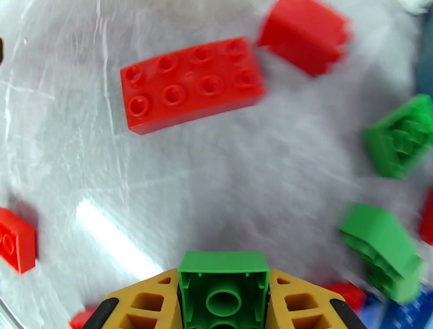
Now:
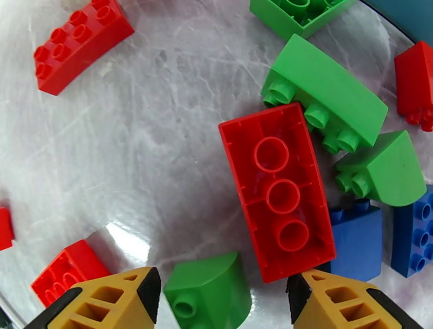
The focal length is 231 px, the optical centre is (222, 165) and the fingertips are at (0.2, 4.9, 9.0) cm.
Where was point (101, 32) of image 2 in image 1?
[236, 101]
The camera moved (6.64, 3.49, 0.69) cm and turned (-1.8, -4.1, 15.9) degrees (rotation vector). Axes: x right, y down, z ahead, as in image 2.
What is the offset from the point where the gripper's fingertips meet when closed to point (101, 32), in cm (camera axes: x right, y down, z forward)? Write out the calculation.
Same point in image 1: (236, 101)
Lens distortion: too large to triangulate
Depth ≈ 8.8 cm
Right of the camera ≈ -6.2 cm
Down from the camera ≈ -6.8 cm
Offset = (right, down, depth) - fingertips = (-6.2, -6.8, 8.8) - (0.2, 4.9, 9.0) = (-6.4, -11.7, -0.2) cm
Between the fingers? no
